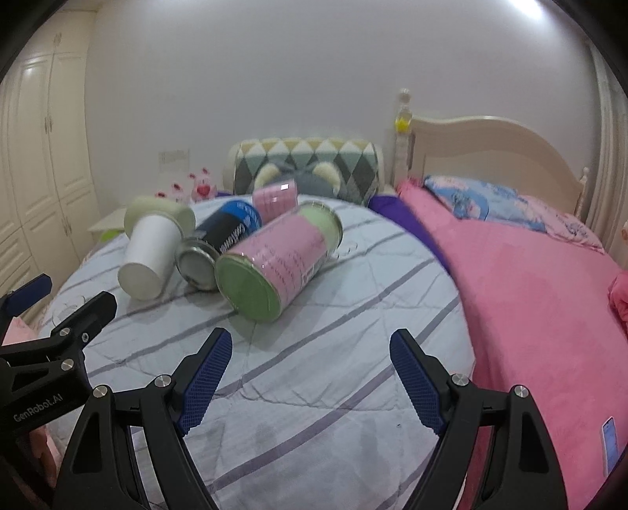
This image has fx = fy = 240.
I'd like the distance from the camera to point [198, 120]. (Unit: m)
1.051 m
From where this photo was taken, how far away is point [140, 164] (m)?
1.201 m
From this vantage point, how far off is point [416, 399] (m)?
0.080 m
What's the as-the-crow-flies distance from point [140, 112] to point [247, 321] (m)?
1.634 m
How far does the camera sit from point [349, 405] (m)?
0.131 m
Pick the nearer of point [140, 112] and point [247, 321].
point [247, 321]
